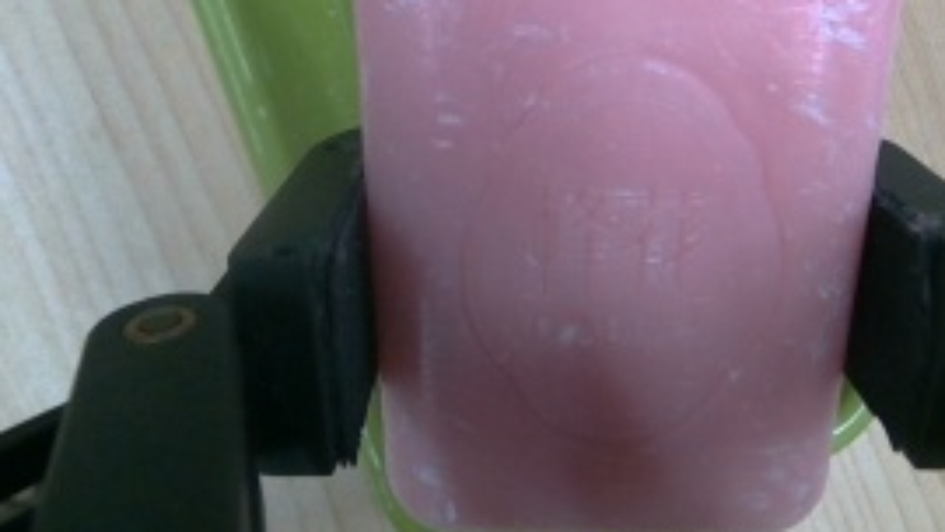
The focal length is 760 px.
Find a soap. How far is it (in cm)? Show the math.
Pixel: (621, 176)
Edge pixels: (369, 190), (869, 190)
Apparent size = 869 - 369 = 500 px
Actual size ~ 4.3 cm
Distance from the camera = focal length * actual size / apparent size = 760 * 4.3 / 500 = 6.5 cm
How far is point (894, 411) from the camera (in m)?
0.07
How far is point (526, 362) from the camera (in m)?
0.07
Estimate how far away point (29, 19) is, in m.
0.14
